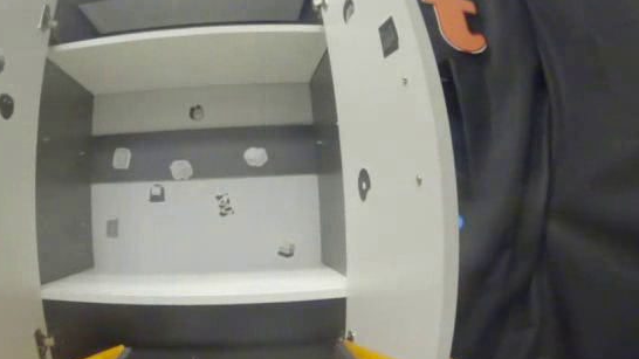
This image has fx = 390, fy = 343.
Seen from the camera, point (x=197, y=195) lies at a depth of 29.6 inches.
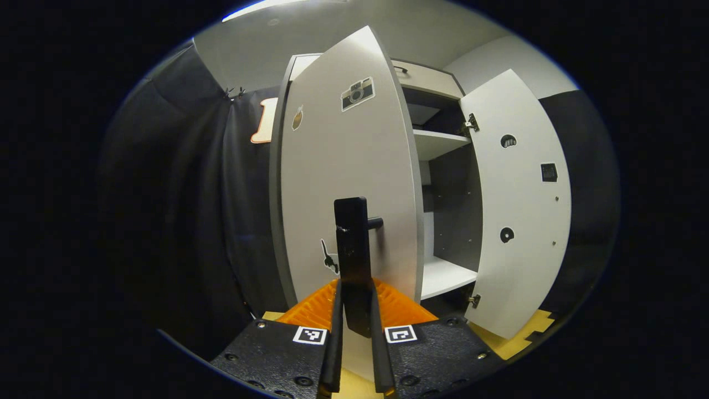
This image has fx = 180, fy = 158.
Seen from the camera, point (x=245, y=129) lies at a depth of 25.3 inches.
